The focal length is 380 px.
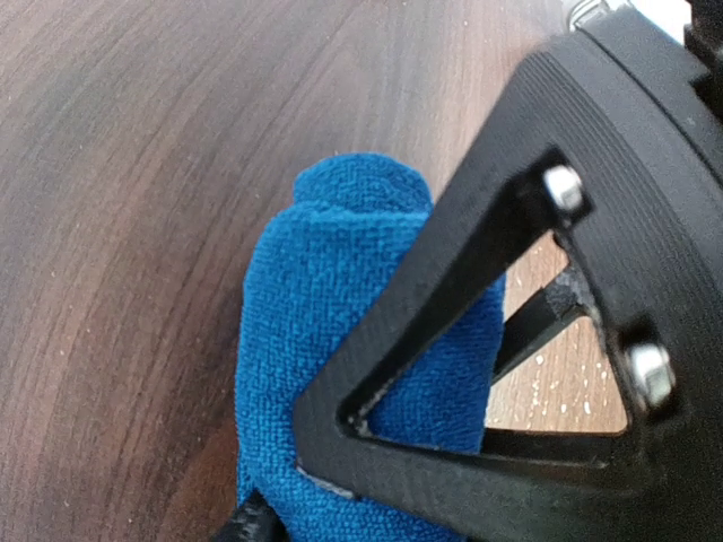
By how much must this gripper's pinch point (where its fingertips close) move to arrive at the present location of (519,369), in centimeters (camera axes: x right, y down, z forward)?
(6.1, -1.6, 5.6)

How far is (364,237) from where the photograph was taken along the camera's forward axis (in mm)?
69

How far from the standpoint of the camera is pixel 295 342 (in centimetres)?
7.0

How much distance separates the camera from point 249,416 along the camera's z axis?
0.232ft

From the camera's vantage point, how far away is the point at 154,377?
0.301ft

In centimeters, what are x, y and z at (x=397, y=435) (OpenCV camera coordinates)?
(0.5, 2.8, 6.5)

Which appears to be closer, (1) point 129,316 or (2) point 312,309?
(2) point 312,309

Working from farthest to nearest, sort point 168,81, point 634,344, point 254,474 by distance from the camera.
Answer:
1. point 168,81
2. point 254,474
3. point 634,344

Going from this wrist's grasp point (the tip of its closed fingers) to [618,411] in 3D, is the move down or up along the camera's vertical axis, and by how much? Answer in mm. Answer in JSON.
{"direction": "down", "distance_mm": 21}

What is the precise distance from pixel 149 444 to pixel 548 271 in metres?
0.18

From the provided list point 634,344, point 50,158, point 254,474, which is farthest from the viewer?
point 50,158

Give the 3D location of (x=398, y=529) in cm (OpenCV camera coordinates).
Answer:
(0.5, 4.5, 5.9)

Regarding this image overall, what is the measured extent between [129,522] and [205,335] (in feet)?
0.20

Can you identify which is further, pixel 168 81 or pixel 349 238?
pixel 168 81

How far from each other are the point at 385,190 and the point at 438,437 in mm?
52

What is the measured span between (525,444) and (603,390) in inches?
5.07

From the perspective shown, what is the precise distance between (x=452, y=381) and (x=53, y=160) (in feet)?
0.43

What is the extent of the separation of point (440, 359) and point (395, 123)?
0.383 ft

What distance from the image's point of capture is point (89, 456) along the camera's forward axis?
0.255ft

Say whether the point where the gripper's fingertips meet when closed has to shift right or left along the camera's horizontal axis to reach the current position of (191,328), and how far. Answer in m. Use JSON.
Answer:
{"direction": "left", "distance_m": 0.052}

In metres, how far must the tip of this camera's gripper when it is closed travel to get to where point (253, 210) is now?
0.09

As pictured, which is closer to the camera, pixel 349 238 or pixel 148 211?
pixel 349 238

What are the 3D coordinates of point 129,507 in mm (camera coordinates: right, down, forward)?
(-68, 63, 79)

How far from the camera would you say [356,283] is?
0.07 m

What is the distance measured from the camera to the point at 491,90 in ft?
0.63

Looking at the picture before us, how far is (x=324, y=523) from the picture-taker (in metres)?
0.06

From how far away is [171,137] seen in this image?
0.11m
